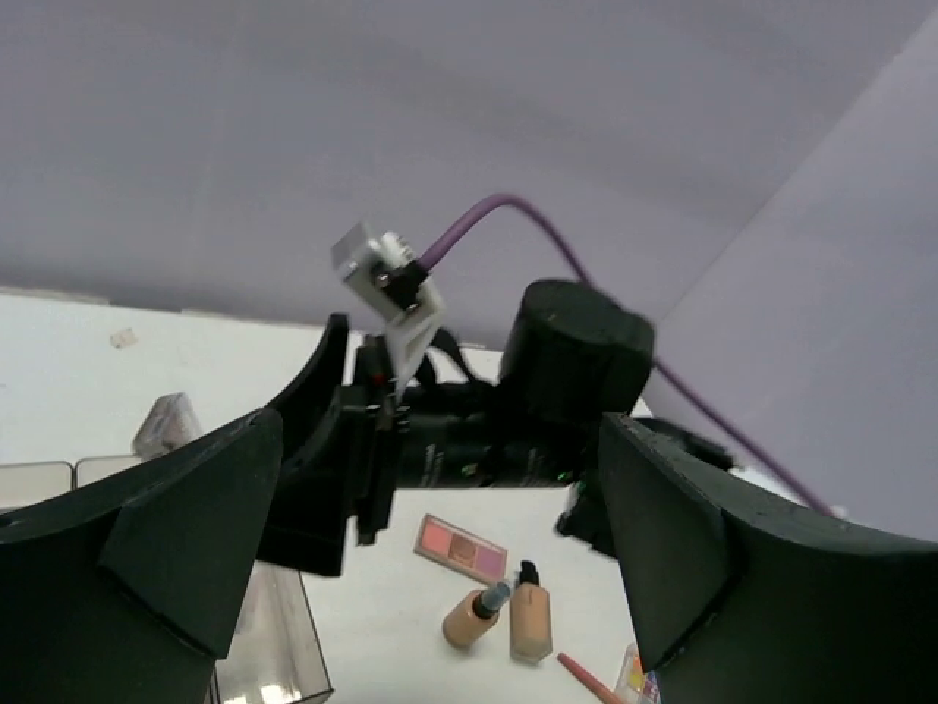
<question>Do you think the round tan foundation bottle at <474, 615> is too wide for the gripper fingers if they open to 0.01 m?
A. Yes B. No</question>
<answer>A</answer>
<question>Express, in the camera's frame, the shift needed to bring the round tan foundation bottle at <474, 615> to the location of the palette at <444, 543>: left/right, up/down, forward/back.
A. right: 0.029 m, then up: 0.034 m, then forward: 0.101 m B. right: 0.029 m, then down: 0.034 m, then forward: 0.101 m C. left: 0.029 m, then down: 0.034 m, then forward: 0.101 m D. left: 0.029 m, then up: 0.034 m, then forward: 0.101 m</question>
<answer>D</answer>
